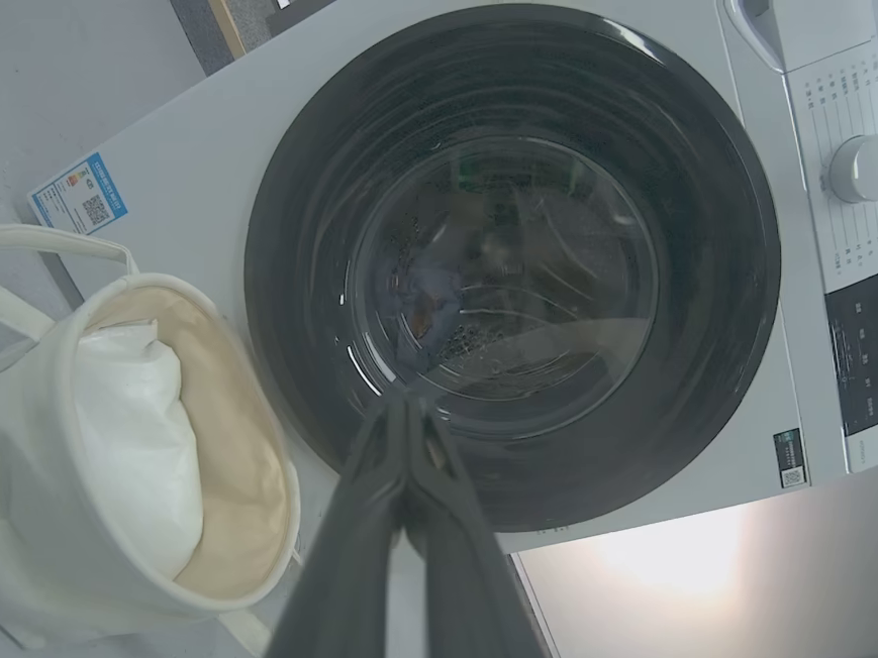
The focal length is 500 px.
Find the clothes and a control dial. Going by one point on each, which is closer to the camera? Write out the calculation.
Clothes: at (429, 303), depth ≈ 60.7 cm
Control dial: at (869, 167), depth ≈ 37.2 cm
Compare the depths: 37.2 < 60.7
Closer: control dial
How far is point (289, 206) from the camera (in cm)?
46.8
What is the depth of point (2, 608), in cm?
40.7
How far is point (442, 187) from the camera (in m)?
0.498
